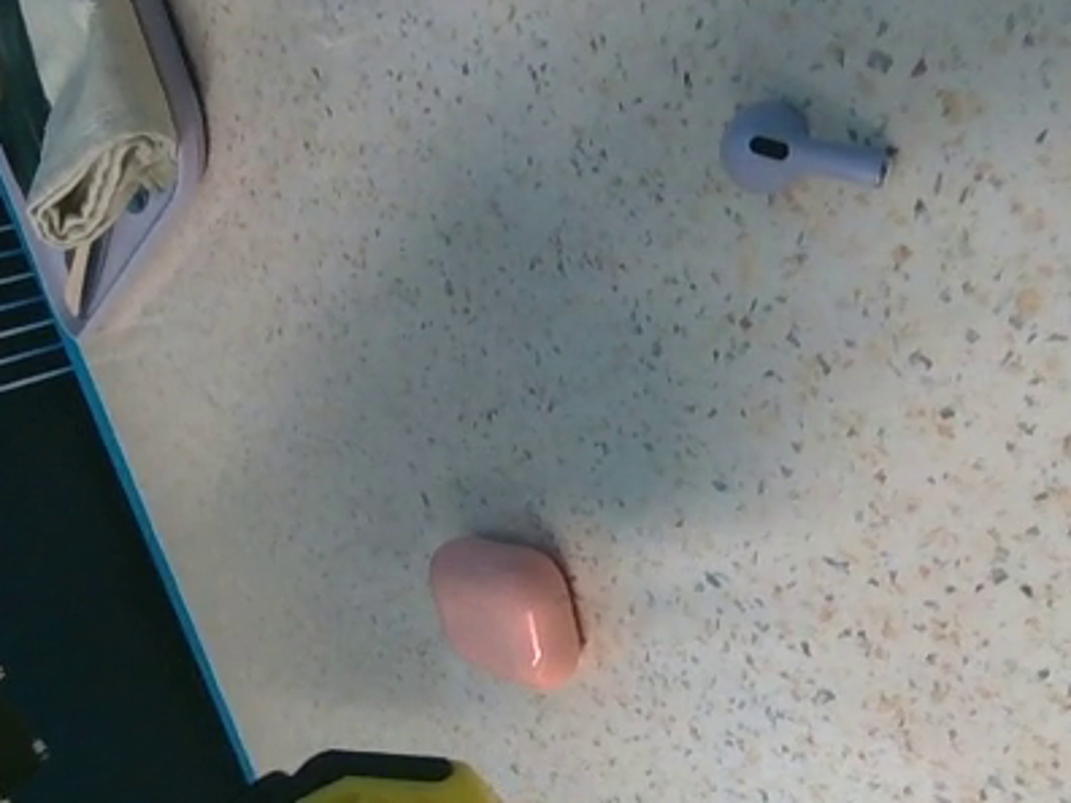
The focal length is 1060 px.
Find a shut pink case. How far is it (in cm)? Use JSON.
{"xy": [507, 609], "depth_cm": 31.2}
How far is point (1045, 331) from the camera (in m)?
0.172
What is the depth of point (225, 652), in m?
0.673
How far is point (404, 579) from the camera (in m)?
0.410
